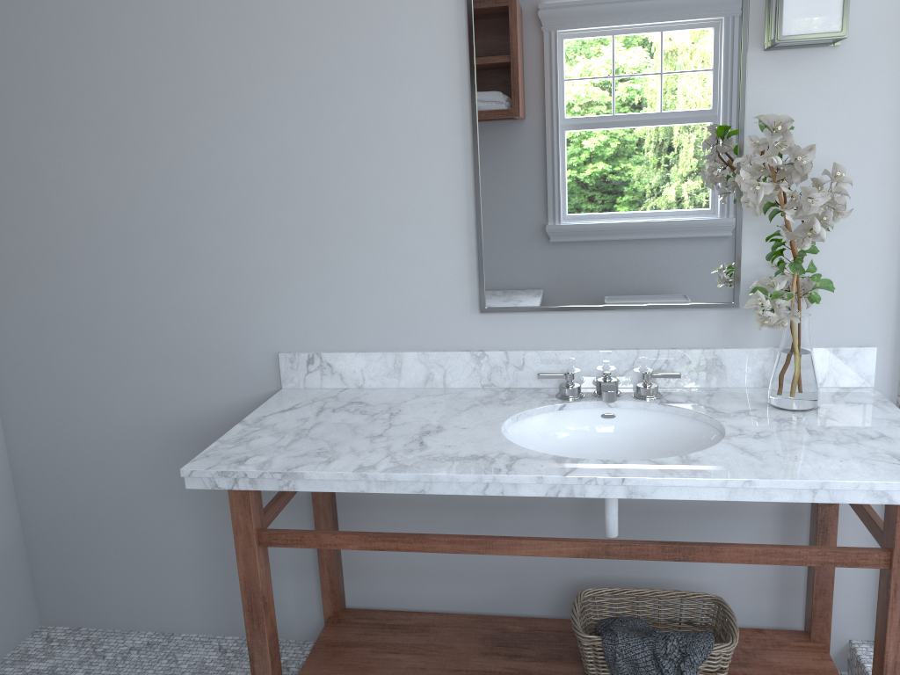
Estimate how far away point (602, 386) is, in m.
2.071
